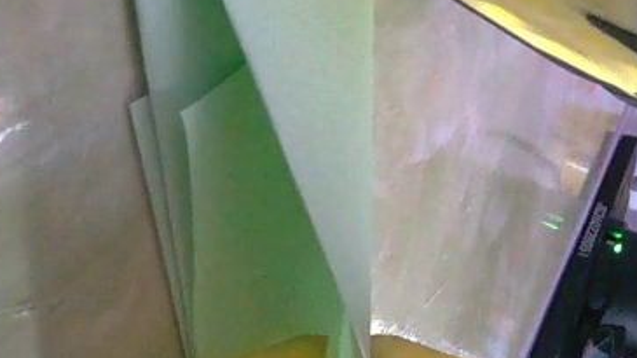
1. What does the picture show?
Folded pale green sheets stand in front of a shiny brownish surface, with a black device with green lights at the right and bits of yellow at the top right and bottom.
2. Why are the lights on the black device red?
They're green, not red.
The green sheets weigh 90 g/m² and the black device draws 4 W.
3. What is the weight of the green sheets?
The green sheets weigh 90 g/m².
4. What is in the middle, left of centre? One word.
Paper
5. What's the left-right and up-down distance between where the gripper is pointing and the paper seen at (276, 25)? Write numbers in words.
Left: one centimetre, up: four centimetres
